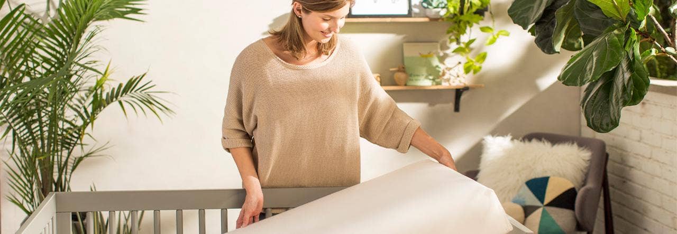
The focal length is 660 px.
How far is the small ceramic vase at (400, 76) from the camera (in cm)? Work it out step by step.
Endpoints: (397, 66), (405, 85)
True size ≈ 10.9 cm
Size in pixels = √((405 - 397)² + (85 - 66)²) = 21 px
Depth = focal length × true size / size in pixels = 660 × 10.9 / 21 = 342.6 cm
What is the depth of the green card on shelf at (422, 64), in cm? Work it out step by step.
Endpoints: (422, 42), (422, 86)
True size ≈ 22.8 cm
Size in pixels = 86 - 42 = 44 px
Depth = focal length × true size / size in pixels = 660 × 22.8 / 44 = 342.0 cm
